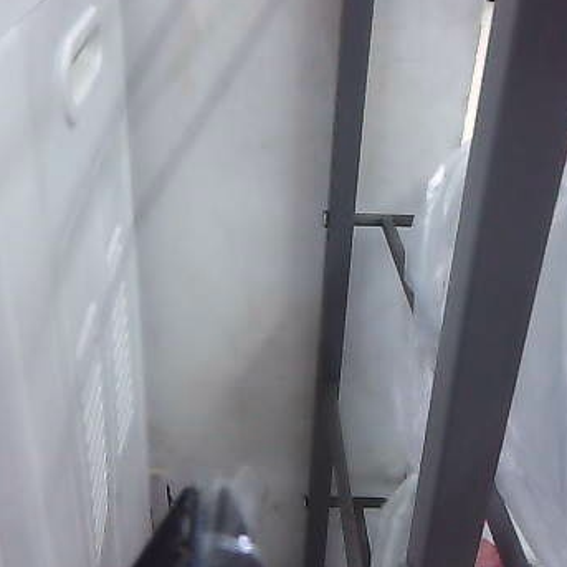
<question>how far do I still have to push forward to be even with the dark metal rack near 524,202
Answer in cm. Answer in a sentence.</question>
<answer>Looking down the gripper's axis, the fingertips are behind the dark metal rack near 524,202 by 10.6 cm.</answer>
<question>L/R offset to the dark metal rack near 524,202 from the tips? Answer in cm. Answer in a sentence.</question>
<answer>The lateral offset of the dark metal rack near 524,202 from the gripper fingertips is 7.3 cm right.</answer>
